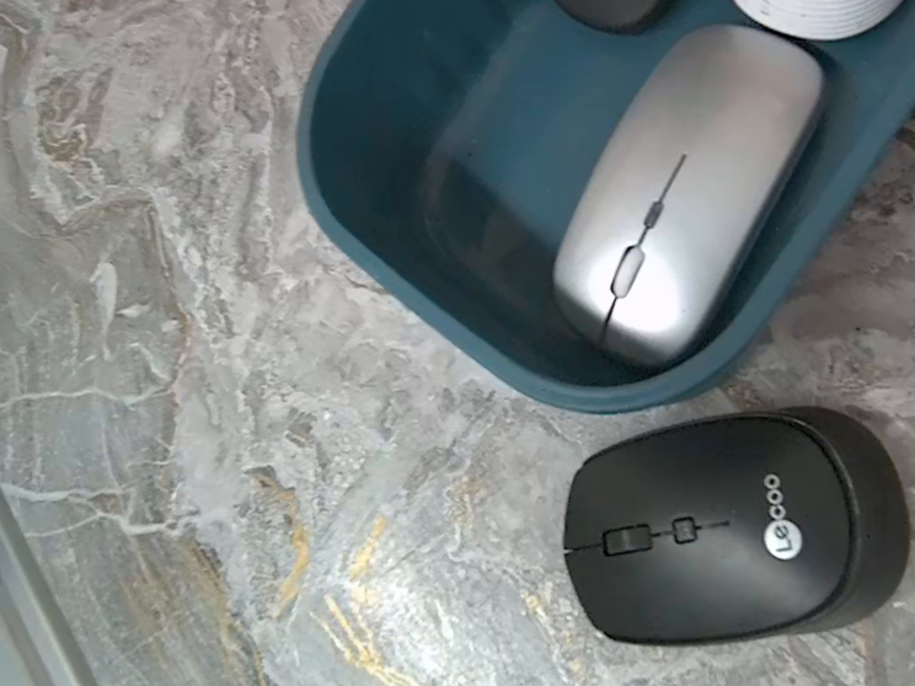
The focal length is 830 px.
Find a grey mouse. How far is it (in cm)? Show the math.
Position in the image: (710, 137)
Endpoints: (597, 342), (767, 32)
Size in the image = sqrt((767 - 597)^2 + (342 - 32)^2) = 354 px
True size ≈ 10.9 cm
Depth = focal length * true size / size in the image = 830 * 10.9 / 354 = 25.6 cm
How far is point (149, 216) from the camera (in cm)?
36.9
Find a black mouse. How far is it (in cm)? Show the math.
Position in the image: (734, 520)
Endpoints: (563, 547), (906, 507)
Size in the image = sqrt((906 - 563)^2 + (547 - 507)^2) = 345 px
True size ≈ 9.8 cm
Depth = focal length * true size / size in the image = 830 * 9.8 / 345 = 23.6 cm
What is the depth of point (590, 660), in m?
0.261
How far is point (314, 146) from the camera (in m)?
0.258
